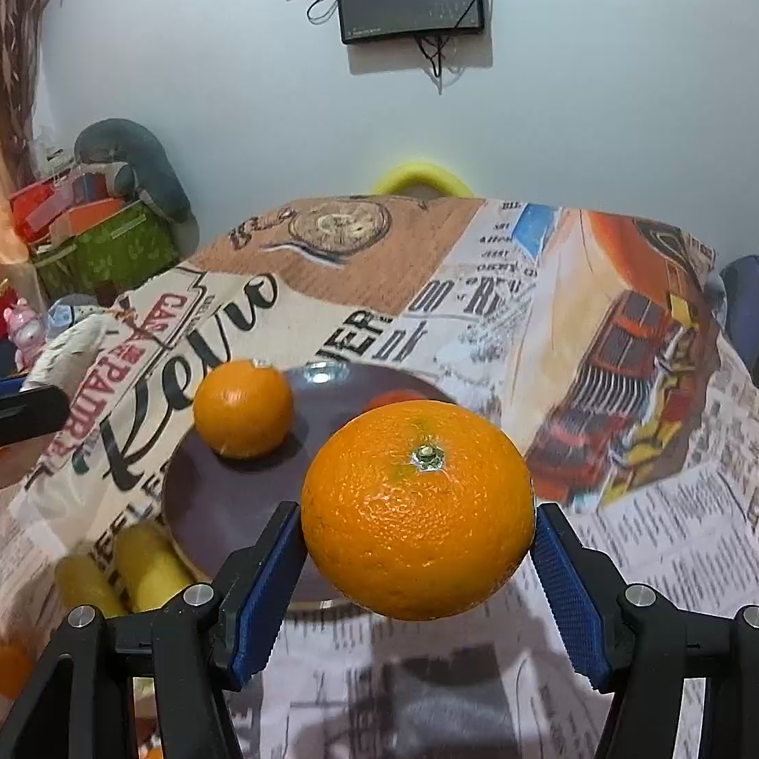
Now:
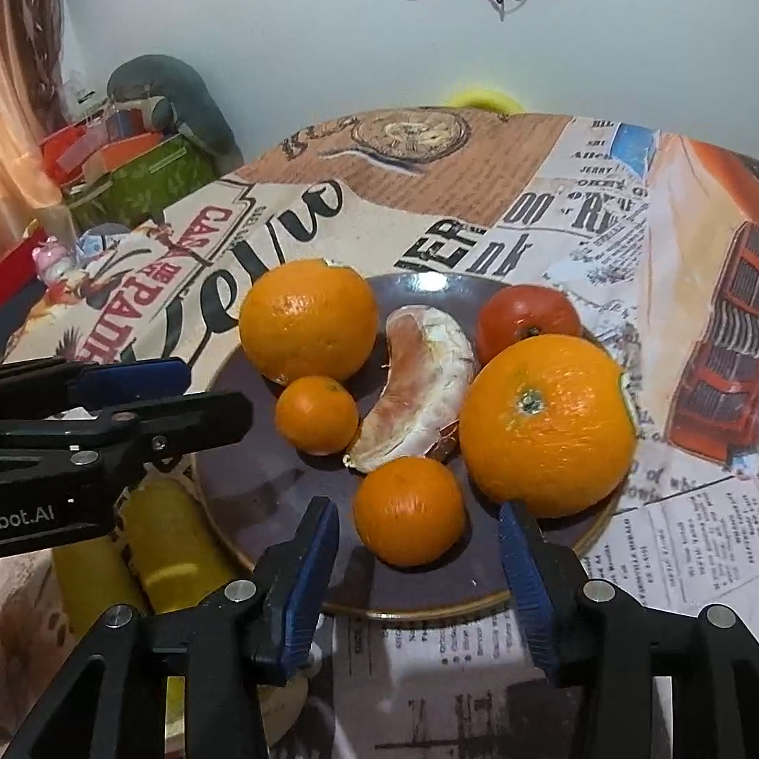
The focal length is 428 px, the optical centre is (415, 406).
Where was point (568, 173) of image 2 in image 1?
[470, 258]
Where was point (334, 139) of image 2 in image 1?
[273, 232]
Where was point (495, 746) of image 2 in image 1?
[375, 706]
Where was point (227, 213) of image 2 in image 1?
[182, 300]
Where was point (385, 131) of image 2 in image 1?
[317, 224]
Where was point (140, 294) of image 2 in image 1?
[112, 372]
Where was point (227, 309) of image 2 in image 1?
[183, 390]
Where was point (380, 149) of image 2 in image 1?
[312, 243]
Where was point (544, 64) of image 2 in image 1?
[478, 134]
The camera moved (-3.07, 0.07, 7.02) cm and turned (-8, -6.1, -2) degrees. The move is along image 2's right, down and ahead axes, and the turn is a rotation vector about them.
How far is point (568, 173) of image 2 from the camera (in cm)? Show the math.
Match in image 1: (470, 258)
Lens distortion: too large to triangulate
Depth ≈ 33.8 cm
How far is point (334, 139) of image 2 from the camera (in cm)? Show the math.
Match in image 1: (273, 232)
Lens distortion: too large to triangulate
Depth ≈ 40.0 cm
